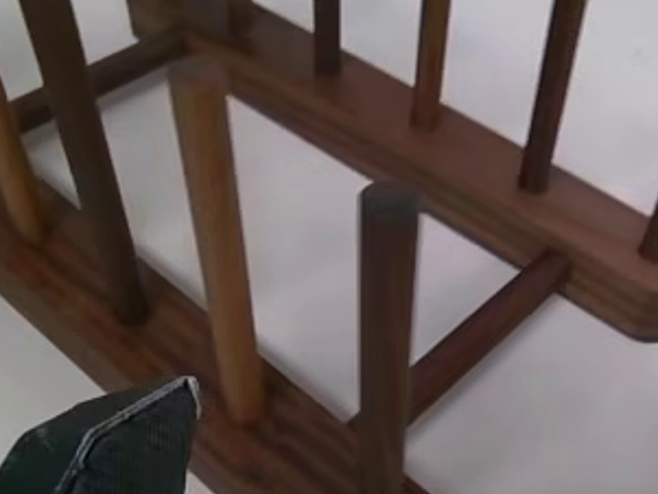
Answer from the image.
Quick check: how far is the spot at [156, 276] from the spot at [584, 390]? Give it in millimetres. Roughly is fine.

roughly 105 millimeters

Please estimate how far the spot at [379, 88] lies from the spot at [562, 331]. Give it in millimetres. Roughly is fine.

roughly 98 millimeters

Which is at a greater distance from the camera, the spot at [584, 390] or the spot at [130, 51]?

the spot at [130, 51]

